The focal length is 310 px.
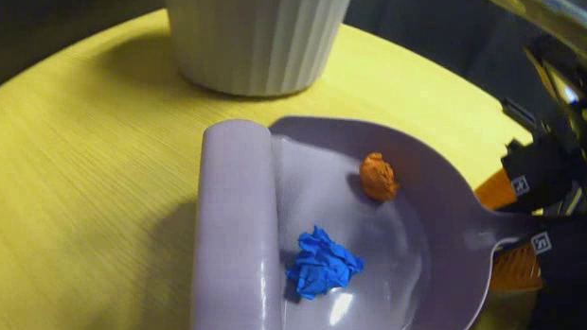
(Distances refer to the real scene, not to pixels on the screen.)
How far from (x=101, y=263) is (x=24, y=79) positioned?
0.397 metres

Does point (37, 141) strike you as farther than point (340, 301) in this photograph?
Yes

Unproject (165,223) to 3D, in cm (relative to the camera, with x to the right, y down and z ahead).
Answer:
(-9.7, 4.9, 21.1)

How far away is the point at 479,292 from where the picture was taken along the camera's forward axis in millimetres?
158

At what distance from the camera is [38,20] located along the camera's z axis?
0.277 metres

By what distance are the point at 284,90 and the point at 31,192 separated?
0.938 feet

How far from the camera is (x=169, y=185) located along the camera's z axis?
236 mm

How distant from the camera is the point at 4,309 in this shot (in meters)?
0.126

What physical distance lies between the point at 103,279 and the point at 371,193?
0.711ft

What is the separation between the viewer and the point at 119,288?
0.552ft

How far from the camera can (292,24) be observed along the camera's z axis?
9.85 inches

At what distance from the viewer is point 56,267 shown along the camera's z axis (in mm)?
165

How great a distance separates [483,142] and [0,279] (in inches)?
20.73

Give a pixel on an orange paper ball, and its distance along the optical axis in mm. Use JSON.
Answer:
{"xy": [377, 175], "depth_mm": 232}

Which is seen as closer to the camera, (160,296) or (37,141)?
(160,296)

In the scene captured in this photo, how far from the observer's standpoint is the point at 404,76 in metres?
0.404

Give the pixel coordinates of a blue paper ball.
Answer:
(324, 264)

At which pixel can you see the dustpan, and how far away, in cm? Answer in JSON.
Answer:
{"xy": [390, 286], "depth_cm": 19.6}

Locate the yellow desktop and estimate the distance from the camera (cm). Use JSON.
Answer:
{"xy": [30, 248], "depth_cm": 16.8}

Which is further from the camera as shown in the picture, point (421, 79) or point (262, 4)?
point (421, 79)

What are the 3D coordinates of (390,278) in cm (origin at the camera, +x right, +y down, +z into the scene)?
(7.4, 8.9, 19.9)

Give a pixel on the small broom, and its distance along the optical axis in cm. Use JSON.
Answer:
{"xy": [235, 248], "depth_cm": 11.3}
